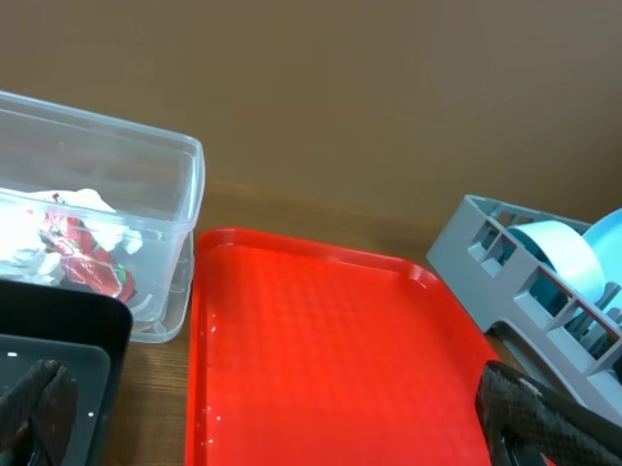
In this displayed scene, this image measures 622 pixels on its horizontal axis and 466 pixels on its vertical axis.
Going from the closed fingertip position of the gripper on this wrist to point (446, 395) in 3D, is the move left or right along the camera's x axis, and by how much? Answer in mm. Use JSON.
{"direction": "right", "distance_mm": 126}

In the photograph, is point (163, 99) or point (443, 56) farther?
point (443, 56)

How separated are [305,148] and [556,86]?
15.06 inches

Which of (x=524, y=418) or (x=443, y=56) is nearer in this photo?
(x=524, y=418)

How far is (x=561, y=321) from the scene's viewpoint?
1.371ft

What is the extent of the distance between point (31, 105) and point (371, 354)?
15.19 inches

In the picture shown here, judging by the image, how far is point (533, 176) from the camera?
0.72 metres

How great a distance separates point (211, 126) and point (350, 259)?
26.3cm

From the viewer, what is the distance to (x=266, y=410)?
295mm

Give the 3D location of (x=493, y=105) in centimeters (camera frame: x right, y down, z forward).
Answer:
(26.7, -18.8, 64.2)

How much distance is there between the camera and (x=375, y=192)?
677 millimetres

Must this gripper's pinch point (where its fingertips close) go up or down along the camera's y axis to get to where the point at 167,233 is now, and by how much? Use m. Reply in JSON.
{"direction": "up", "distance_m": 0.034}

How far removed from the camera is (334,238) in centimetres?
56.6

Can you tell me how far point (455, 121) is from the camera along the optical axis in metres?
0.64

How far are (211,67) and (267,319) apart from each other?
13.42 inches

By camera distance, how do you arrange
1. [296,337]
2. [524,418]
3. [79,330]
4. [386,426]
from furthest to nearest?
1. [296,337]
2. [386,426]
3. [79,330]
4. [524,418]

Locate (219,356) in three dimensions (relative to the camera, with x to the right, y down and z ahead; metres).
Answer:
(-0.071, 0.096, 0.321)

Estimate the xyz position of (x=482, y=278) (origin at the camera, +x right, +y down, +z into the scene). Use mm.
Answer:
(199, 54, 508)

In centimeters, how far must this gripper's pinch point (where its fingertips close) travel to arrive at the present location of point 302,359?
26.5

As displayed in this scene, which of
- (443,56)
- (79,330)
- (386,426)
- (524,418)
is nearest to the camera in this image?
(524,418)

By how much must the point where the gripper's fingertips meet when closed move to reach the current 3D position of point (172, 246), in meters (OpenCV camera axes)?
(-0.085, -0.025, 0.183)

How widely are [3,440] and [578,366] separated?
0.44m

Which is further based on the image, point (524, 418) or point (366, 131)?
point (366, 131)

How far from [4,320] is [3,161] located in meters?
0.20

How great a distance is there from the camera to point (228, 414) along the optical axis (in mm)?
281

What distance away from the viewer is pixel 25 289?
0.26 m

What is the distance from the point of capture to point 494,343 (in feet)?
1.55
